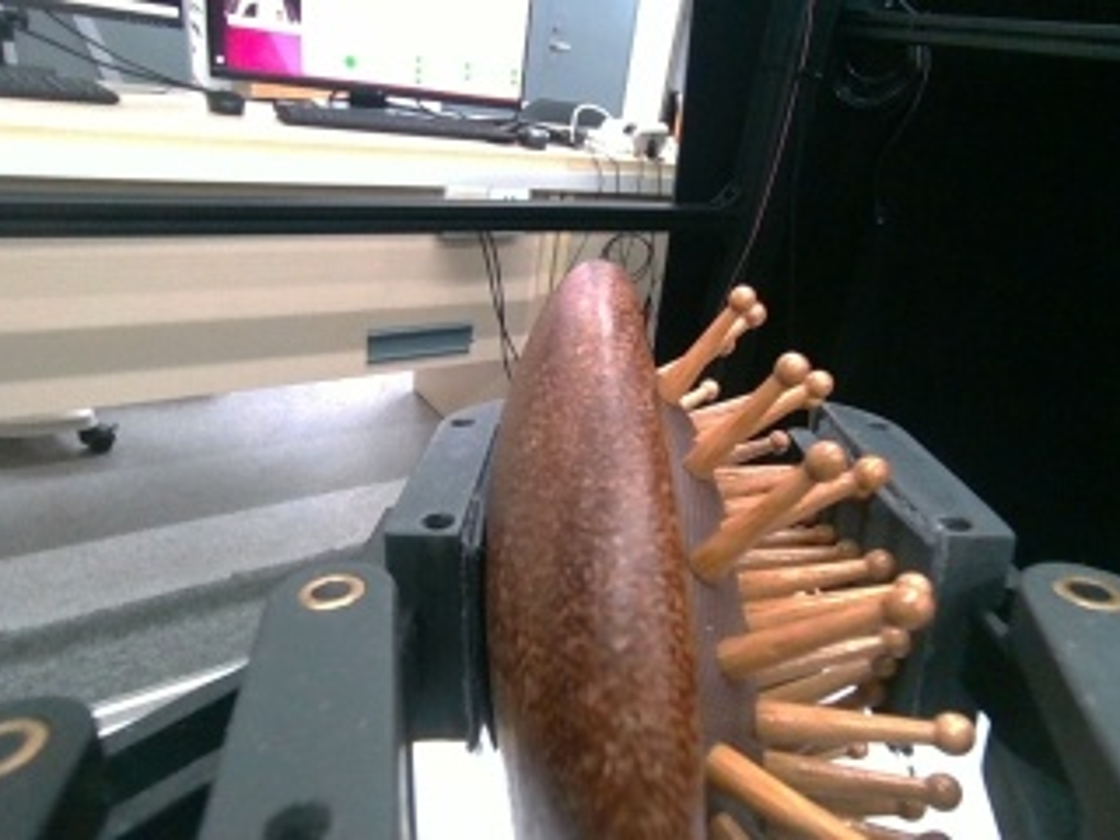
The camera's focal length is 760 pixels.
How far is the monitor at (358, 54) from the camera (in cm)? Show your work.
Actual span ≈ 61.0 cm
Opposite edges: (208, 54), (523, 54)
Apparent span = 523 - 208 = 315 px
Depth = focal length · actual span / apparent span = 760 · 61.0 / 315 = 147.2 cm
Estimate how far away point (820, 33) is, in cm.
118.5
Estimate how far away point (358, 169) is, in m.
1.20
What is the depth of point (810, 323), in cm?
141.6
